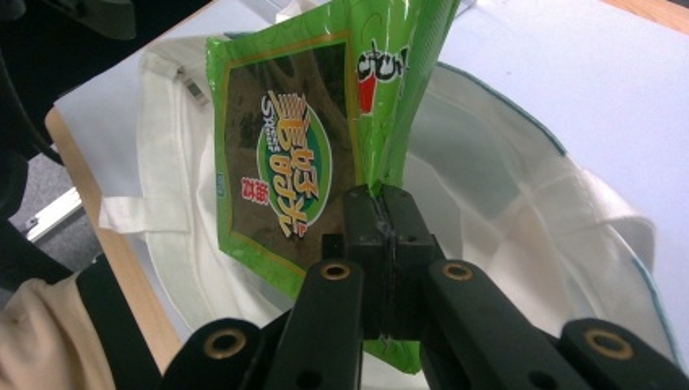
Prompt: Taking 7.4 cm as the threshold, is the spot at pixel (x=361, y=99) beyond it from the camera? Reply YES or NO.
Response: YES

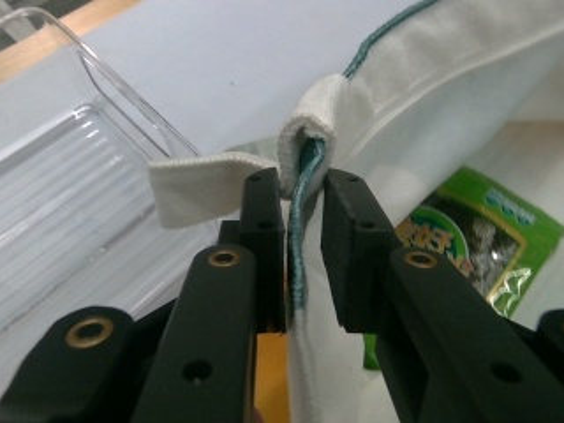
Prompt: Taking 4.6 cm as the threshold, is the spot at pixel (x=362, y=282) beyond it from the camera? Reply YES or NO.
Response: YES

